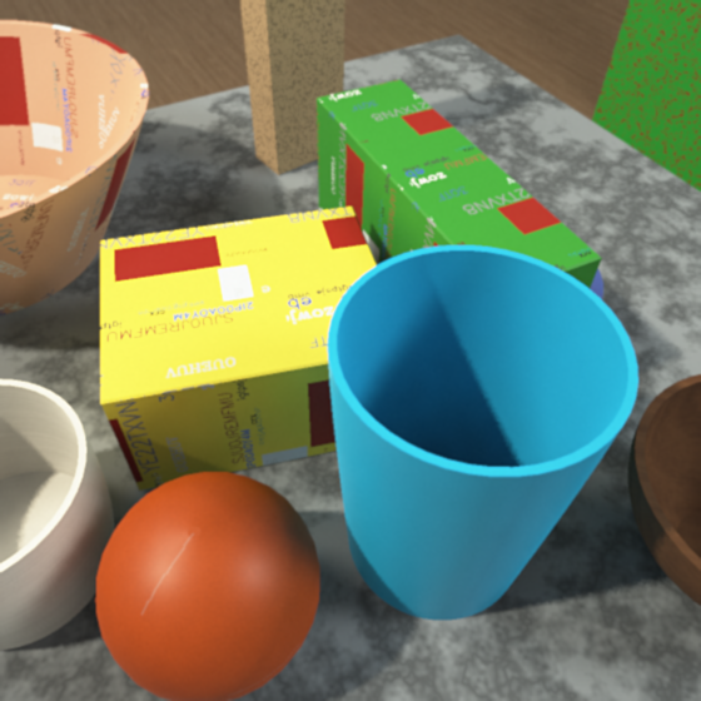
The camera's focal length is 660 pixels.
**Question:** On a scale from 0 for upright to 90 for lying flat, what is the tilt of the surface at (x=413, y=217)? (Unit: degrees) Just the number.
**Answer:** 0

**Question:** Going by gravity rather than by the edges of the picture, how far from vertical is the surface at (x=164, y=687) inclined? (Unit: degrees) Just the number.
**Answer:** 10

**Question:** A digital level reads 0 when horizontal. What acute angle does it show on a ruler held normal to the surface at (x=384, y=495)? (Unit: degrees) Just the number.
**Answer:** 3

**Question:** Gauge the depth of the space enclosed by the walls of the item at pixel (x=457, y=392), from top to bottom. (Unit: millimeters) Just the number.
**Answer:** 105

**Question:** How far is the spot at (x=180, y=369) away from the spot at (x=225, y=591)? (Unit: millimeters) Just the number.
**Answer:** 82

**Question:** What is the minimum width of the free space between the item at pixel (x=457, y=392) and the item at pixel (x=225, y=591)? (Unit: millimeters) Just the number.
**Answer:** 13

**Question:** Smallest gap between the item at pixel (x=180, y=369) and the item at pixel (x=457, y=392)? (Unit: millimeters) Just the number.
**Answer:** 7

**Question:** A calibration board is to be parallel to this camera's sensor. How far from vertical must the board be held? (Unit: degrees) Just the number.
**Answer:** 48

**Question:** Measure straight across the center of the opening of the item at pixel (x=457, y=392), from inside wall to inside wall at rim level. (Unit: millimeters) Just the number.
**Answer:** 74

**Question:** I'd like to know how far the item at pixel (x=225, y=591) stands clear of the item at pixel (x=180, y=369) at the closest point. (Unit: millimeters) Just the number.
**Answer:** 25

